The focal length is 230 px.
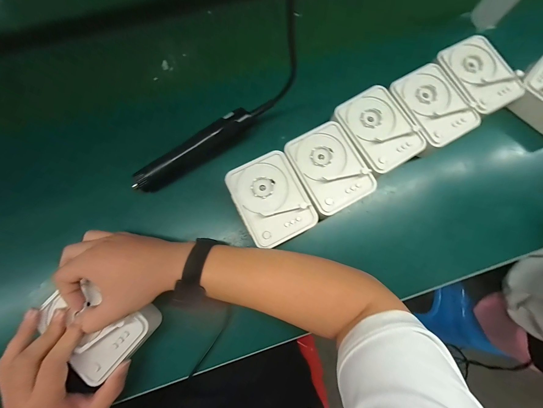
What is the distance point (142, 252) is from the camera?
29.2cm

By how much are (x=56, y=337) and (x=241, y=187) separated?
0.287 meters

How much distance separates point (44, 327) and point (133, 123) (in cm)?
50.6

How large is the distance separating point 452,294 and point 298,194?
0.634 meters

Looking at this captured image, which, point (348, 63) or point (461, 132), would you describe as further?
point (348, 63)

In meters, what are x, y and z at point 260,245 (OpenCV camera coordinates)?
(-0.015, 0.057, 0.317)

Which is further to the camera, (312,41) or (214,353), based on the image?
(312,41)

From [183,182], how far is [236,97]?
34.9cm

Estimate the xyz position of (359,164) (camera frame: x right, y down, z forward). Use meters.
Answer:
(0.130, -0.058, 0.340)

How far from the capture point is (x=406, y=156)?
35.0cm

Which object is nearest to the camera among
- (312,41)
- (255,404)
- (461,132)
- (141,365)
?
(141,365)

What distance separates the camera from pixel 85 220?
0.608 metres

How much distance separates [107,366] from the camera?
11.24 inches

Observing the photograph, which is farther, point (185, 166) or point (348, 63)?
point (348, 63)

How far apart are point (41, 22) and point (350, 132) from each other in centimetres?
76.4

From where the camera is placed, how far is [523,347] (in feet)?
1.530

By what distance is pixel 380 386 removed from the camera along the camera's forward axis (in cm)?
18.9

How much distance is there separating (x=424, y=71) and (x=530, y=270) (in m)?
0.450

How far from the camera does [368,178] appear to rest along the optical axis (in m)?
0.337

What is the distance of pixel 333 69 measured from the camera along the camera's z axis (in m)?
0.549

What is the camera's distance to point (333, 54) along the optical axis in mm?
535

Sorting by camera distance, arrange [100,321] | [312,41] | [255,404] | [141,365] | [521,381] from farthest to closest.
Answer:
[521,381]
[312,41]
[255,404]
[141,365]
[100,321]

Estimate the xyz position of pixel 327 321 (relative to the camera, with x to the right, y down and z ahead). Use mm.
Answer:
(69, 146, 285)
